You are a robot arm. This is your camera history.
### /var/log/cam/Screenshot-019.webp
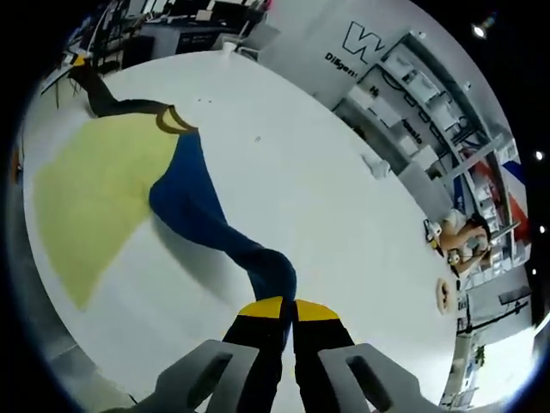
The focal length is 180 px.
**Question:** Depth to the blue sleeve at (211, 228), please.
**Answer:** 19.7 cm

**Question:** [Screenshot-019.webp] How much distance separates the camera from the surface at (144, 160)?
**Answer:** 25.2 cm

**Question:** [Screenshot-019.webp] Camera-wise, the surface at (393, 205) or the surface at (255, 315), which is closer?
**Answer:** the surface at (255, 315)

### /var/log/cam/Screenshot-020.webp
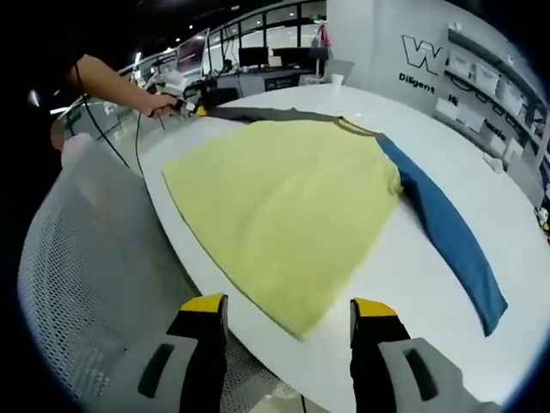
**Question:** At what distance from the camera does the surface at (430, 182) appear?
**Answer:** 25.8 cm

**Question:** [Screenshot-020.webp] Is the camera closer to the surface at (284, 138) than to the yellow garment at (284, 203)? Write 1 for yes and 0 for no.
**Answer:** 0

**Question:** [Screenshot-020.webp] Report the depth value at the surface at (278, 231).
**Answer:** 20.2 cm

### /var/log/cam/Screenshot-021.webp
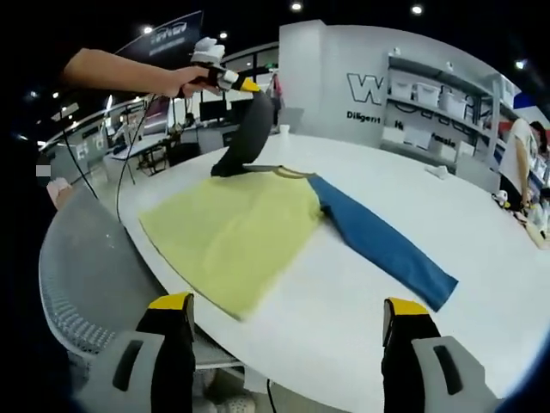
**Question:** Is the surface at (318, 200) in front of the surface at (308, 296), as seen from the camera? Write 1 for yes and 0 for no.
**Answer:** 0

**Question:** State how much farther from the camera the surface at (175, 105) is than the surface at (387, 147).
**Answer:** 243.7 cm

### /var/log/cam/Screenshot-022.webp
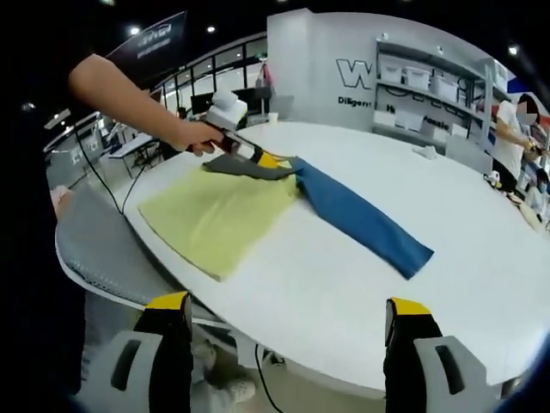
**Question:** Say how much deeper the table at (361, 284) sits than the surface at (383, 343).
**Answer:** 6.8 cm

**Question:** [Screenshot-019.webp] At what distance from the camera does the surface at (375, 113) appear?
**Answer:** 165.9 cm

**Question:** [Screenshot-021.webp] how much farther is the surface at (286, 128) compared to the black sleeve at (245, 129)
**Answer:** 72.1 cm

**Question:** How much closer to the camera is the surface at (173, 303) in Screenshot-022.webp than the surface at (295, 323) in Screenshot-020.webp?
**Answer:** 5.7 cm

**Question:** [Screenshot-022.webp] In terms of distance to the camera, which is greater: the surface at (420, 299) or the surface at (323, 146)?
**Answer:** the surface at (323, 146)

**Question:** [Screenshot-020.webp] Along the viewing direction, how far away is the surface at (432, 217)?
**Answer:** 20.4 cm

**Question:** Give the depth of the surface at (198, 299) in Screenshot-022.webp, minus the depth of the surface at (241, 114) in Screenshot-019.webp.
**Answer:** -25.3 cm

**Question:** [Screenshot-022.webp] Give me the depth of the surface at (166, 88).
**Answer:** 407.3 cm

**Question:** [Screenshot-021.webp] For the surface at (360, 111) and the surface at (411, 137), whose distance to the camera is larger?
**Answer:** the surface at (360, 111)

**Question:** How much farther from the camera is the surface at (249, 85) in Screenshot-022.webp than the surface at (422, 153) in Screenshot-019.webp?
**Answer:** 161.8 cm

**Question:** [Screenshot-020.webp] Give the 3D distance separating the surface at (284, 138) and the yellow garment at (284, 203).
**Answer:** 18.1 cm

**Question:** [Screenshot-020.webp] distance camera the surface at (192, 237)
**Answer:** 20.0 cm

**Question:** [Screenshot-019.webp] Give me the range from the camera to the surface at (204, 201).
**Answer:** 28.7 cm

